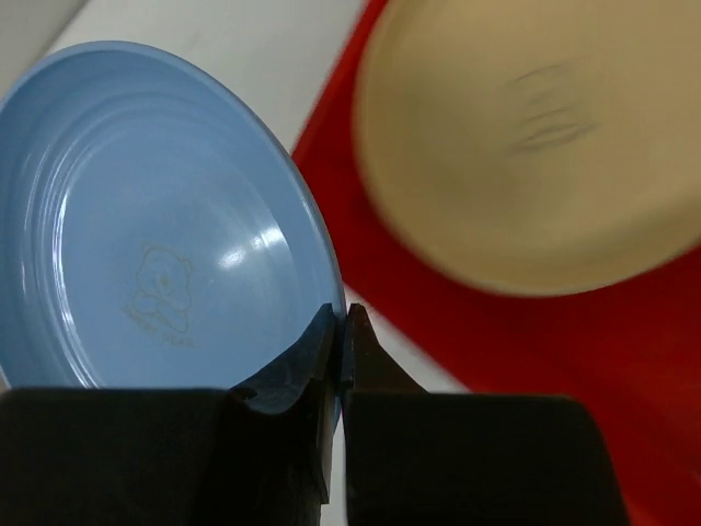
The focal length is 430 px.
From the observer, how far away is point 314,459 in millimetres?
62

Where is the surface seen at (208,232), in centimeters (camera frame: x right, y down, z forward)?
(-6.1, -1.1, 17.3)

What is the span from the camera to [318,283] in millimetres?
154

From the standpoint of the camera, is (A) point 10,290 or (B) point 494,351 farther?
(B) point 494,351

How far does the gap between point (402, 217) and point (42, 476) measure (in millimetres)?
230

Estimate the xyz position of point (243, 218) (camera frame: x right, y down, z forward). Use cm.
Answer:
(-4.5, -1.6, 16.7)

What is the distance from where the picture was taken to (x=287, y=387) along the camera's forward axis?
7.8 centimetres

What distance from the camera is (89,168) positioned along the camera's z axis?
0.184m

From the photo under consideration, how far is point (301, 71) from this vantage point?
0.379 meters

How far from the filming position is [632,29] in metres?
0.211

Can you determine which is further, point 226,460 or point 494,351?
point 494,351

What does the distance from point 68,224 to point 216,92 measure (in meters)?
0.107

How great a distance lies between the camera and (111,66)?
15.7 cm

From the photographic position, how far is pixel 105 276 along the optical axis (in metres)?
0.195

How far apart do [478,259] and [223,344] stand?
0.141 metres

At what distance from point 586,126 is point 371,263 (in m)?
0.157

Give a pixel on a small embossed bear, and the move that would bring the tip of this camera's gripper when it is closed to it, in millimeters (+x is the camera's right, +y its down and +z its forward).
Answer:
[159, 290], offset (-82, -6, 37)
